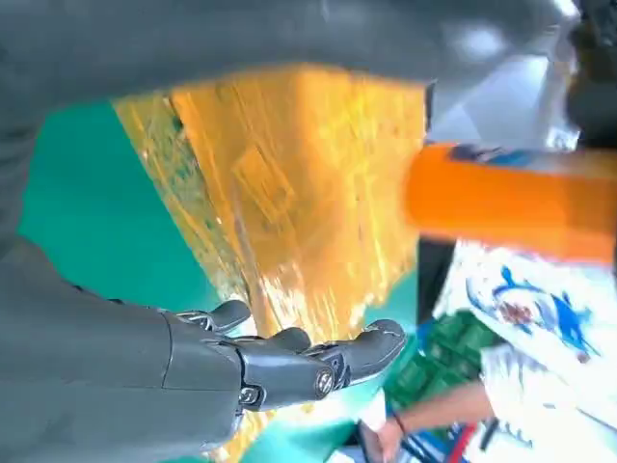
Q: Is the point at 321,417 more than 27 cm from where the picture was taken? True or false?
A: true
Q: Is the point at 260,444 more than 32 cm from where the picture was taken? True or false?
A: true
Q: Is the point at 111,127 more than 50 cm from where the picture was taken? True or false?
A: false
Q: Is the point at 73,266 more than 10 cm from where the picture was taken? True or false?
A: true
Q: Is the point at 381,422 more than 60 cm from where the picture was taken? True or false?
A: true
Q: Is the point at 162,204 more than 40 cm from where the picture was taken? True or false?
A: false
